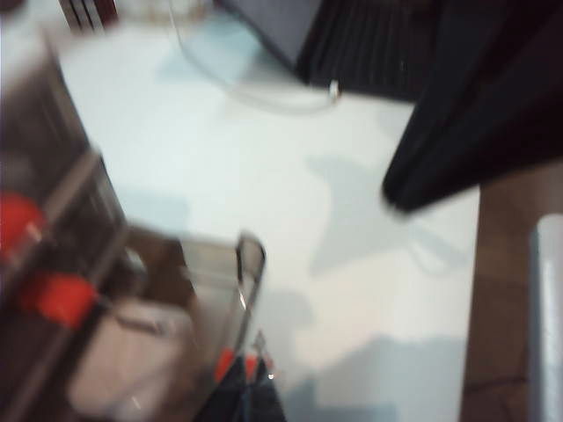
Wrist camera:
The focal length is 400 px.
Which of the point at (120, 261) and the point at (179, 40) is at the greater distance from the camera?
The point at (179, 40)

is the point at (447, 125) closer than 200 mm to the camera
Yes

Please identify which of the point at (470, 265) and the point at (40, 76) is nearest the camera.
The point at (40, 76)

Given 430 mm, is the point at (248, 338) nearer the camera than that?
Yes

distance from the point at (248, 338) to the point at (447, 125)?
About 258 mm

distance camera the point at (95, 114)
About 490 mm

